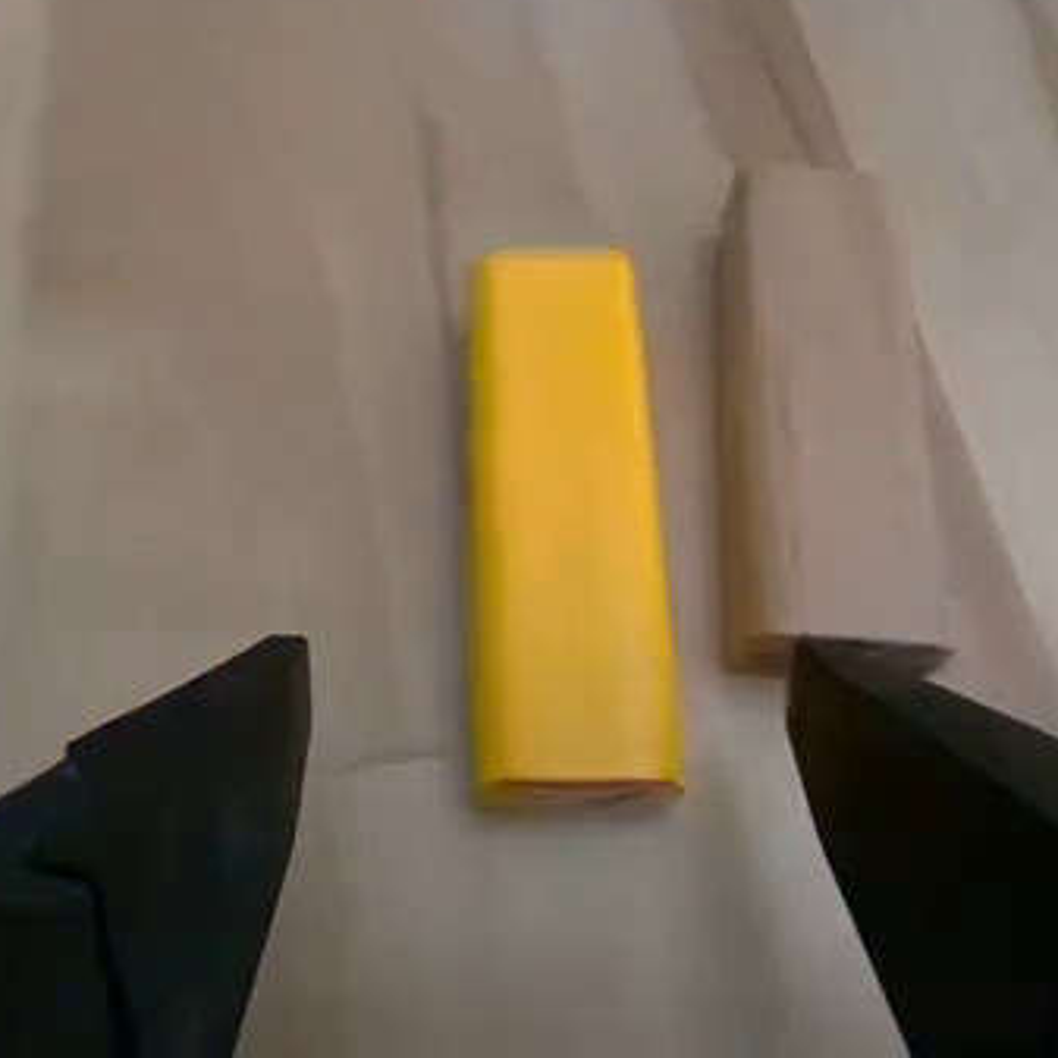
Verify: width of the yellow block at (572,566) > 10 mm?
yes
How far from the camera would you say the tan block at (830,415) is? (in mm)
It's roughly 133 mm from the lens.
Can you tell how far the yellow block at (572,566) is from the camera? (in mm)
Close to 124 mm.
